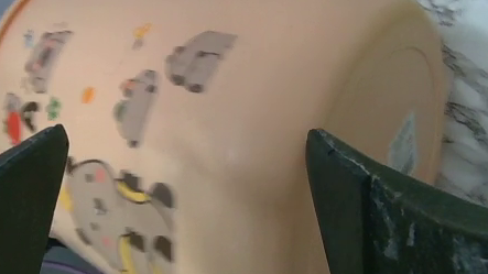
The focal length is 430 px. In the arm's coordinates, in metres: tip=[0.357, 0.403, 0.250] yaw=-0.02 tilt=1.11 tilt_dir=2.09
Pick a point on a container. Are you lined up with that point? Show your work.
Container: pixel (188, 79)
Going straight down, the gripper lands at: (214, 133)
Error right in the picture ≈ -0.019 m
Error up in the picture ≈ 0.020 m
Picture right, in the arm's axes = (cos(yaw), sin(yaw)) = (cos(-0.02), sin(-0.02)) = (1.000, -0.020)
Picture up, in the arm's axes = (-sin(yaw), cos(yaw)) = (0.020, 1.000)
Move = error right × picture right + error up × picture up = -0.019 × (1.000, -0.020) + 0.020 × (0.020, 1.000) = (-0.019, 0.020) m
Goal = tip + move = (0.357, 0.403) + (-0.019, 0.020) = (0.338, 0.423) m
Length of the move = √((-0.019)² + 0.020²) = 0.028 m
Lined up (within 0.02 m)? 0.028 ≥ 0.02, so no
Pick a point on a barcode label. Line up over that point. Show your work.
Barcode label: pixel (403, 145)
Going straight down, the gripper lands at: (214, 133)
Error right in the picture ≈ 0.024 m
Error up in the picture ≈ -0.015 m
Picture right, in the arm's axes = (cos(yaw), sin(yaw)) = (cos(-0.02), sin(-0.02)) = (1.000, -0.020)
Picture up, in the arm's axes = (-sin(yaw), cos(yaw)) = (0.020, 1.000)
Move = error right × picture right + error up × picture up = 0.024 × (1.000, -0.020) + (-0.015) × (0.020, 1.000) = (0.024, -0.015) m
Goal = tip + move = (0.357, 0.403) + (0.024, -0.015) = (0.381, 0.388) m
Length of the move = √(0.024² + (-0.015)²) = 0.028 m
Lined up to begin with (within 0.02 m)? 0.028 ≥ 0.02, so no
